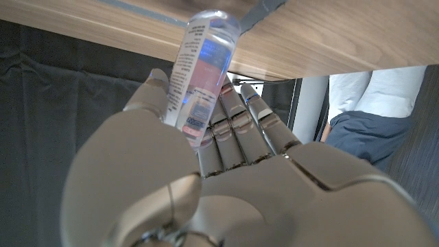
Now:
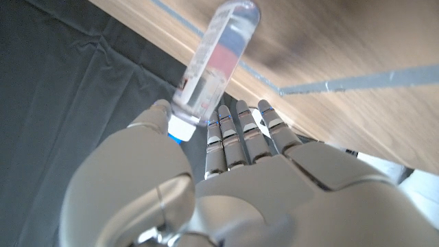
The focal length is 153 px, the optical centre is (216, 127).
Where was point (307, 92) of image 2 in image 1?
[252, 26]
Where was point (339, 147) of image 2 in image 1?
[313, 76]
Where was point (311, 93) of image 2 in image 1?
[256, 25]
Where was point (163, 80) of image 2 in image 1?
[115, 78]
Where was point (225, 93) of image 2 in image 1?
hidden
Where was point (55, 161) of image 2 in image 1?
[40, 204]
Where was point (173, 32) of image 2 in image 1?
[86, 14]
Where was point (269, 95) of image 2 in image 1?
hidden
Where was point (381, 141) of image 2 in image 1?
[345, 52]
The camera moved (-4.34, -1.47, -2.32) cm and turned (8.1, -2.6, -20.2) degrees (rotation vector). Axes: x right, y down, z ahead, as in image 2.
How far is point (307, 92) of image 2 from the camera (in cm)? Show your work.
Same point in image 1: (252, 26)
Lens distortion: small, but non-square pixels can throw off triangulation
Depth ≈ 20.0 cm
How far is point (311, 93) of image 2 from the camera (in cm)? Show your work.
Same point in image 1: (256, 25)
Lens distortion: small, but non-square pixels can throw off triangulation
Depth ≈ 19.5 cm
